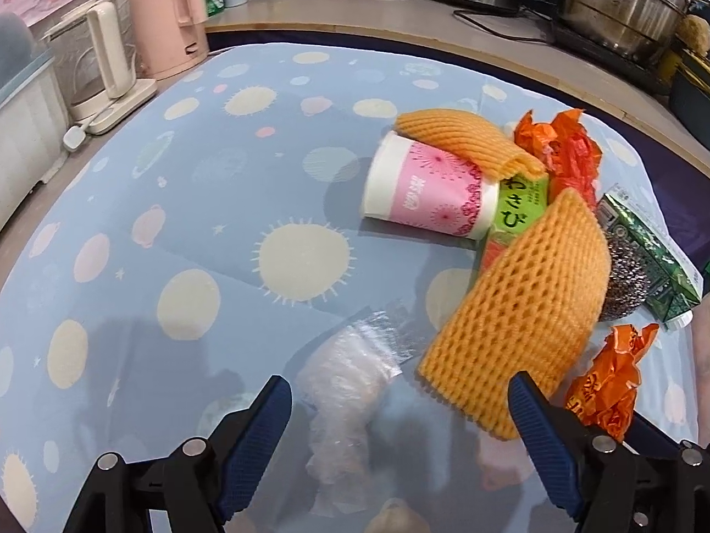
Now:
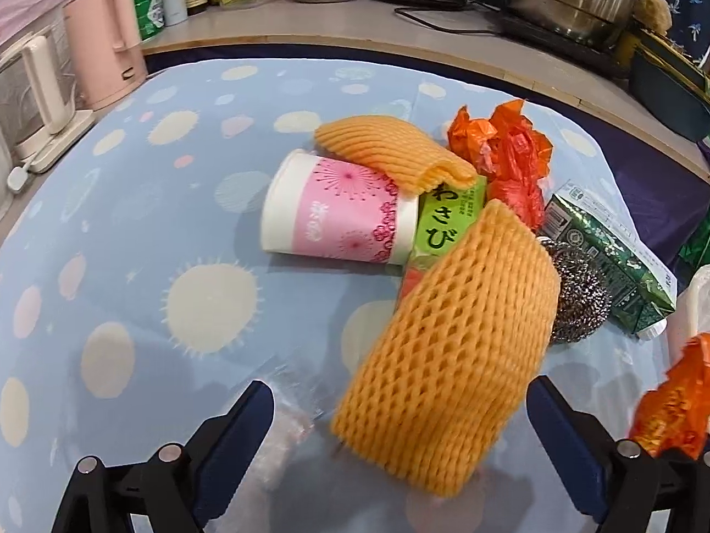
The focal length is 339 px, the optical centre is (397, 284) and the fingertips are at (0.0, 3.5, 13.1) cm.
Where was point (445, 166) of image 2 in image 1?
[522, 159]
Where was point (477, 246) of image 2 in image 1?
[554, 223]
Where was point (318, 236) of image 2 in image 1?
[415, 205]
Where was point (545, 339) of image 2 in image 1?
[599, 307]
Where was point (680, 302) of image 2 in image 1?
[704, 301]
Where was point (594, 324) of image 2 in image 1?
[635, 302]
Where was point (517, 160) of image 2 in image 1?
[577, 161]
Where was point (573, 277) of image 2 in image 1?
[620, 261]
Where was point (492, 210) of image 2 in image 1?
[567, 195]
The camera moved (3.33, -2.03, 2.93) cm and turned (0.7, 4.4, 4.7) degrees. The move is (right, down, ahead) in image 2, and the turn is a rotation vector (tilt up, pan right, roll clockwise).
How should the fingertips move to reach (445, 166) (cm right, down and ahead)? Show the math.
Same point in image 1: (522, 159)
Lens distortion: too large to triangulate
Depth by eye ~ 18.5 cm
Right of the camera ~ 2.8 cm
Down from the camera ~ -6.8 cm
Offset = (right, down, depth) - fingertips = (2.8, -6.8, 18.5) - (0.0, 3.5, 13.1) = (2.8, -10.3, 5.4) cm
Would the fingertips close on that exact spot? no
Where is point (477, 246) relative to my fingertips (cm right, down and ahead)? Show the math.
Same point in image 1: (554, 223)
Lens distortion: too large to triangulate
Depth by eye ~ 13.7 cm
Right of the camera = (x - centre x) * depth / focal length = (477 - 397) * 13.7 / 339 = 3.2 cm
Down from the camera = (y - centre y) * depth / focal length = (246 - 284) * 13.7 / 339 = -1.5 cm
Offset = (right, down, depth) - fingertips = (3.2, -1.5, 13.7) - (0.0, 3.5, 13.1) = (3.2, -5.0, 0.6) cm
Would the fingertips close on that exact spot? no
